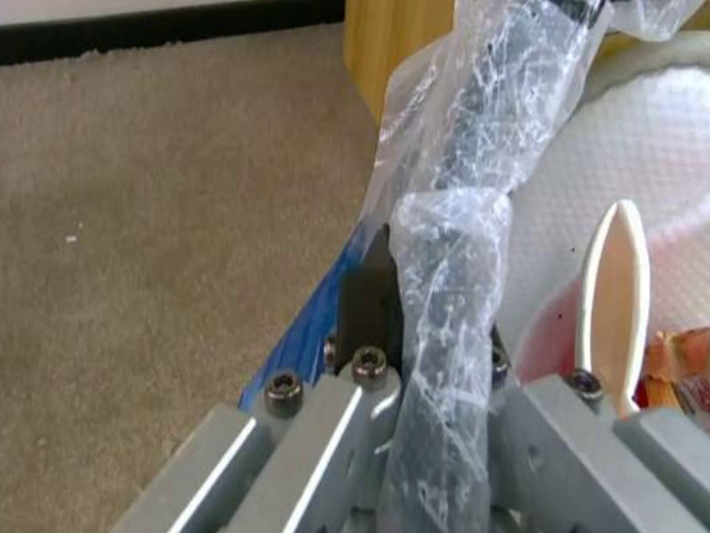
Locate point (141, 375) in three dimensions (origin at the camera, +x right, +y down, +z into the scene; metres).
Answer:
(-0.223, 0.085, 0.454)

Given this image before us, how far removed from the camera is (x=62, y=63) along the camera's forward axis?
742 mm

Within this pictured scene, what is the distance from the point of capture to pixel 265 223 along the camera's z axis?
1.920ft

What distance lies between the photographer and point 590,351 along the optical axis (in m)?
0.133

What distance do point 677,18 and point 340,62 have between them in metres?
0.763

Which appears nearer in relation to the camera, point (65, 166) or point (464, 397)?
point (464, 397)

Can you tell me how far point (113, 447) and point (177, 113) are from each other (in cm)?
43.2

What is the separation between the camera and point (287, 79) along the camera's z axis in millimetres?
784

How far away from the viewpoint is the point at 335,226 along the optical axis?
0.590 meters

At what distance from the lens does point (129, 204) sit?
1.916 feet

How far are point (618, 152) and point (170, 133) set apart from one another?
0.662 m

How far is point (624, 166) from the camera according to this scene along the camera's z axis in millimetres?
141

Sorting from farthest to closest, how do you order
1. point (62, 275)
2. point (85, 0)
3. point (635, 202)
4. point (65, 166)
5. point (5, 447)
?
point (85, 0), point (65, 166), point (62, 275), point (5, 447), point (635, 202)

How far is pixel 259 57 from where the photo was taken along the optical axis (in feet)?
2.672

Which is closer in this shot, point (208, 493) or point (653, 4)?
point (208, 493)

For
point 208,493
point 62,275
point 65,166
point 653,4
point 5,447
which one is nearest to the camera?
point 208,493

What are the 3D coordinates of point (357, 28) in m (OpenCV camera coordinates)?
(0.005, -0.313, 0.750)

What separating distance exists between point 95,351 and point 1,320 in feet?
0.371

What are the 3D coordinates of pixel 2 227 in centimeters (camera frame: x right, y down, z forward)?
(-44.3, -3.6, 54.4)

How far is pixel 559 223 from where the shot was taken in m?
0.150

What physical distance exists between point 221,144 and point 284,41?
0.276 meters

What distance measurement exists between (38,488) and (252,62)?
606 mm

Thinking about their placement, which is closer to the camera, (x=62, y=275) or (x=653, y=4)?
(x=653, y=4)
